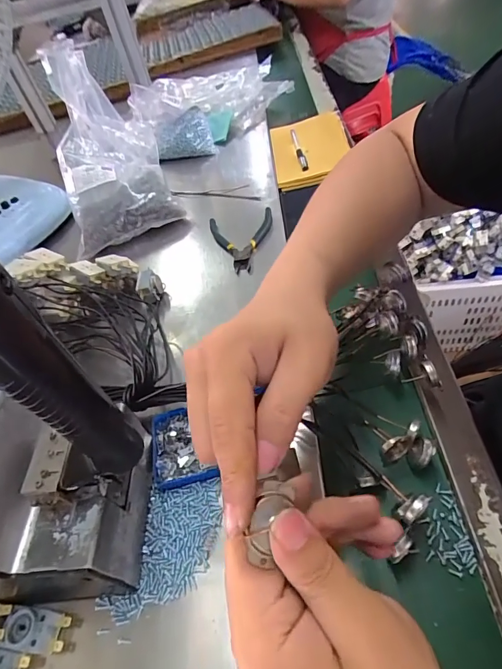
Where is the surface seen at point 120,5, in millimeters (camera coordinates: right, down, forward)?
(-253, -639, 809)

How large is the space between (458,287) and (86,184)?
928 mm

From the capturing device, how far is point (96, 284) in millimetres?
500

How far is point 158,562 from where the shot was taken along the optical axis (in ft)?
1.035

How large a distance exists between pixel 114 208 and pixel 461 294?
2.972 ft

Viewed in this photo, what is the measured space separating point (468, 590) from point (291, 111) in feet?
2.955

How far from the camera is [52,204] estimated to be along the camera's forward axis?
692 millimetres

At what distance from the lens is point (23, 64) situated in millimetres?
910

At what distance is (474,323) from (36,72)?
1294mm

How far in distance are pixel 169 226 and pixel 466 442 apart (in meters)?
0.491

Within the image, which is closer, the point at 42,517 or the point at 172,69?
the point at 42,517

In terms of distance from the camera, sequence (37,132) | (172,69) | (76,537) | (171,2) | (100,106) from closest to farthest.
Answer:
1. (76,537)
2. (100,106)
3. (37,132)
4. (172,69)
5. (171,2)

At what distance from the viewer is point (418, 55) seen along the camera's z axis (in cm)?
225.1

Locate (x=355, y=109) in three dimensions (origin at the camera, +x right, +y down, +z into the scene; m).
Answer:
(0.406, -0.877, 1.605)

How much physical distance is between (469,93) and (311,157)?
0.434 metres

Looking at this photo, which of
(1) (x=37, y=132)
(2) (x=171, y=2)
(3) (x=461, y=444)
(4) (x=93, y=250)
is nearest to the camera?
(3) (x=461, y=444)

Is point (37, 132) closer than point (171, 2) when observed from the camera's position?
Yes

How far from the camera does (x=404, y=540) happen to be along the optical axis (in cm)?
28.7

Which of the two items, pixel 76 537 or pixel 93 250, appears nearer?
pixel 76 537

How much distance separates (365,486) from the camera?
0.322 metres

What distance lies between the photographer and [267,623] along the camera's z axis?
157mm

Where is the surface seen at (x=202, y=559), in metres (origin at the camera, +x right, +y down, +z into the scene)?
(-0.038, 0.175, 0.312)

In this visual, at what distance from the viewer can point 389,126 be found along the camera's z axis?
37.3cm
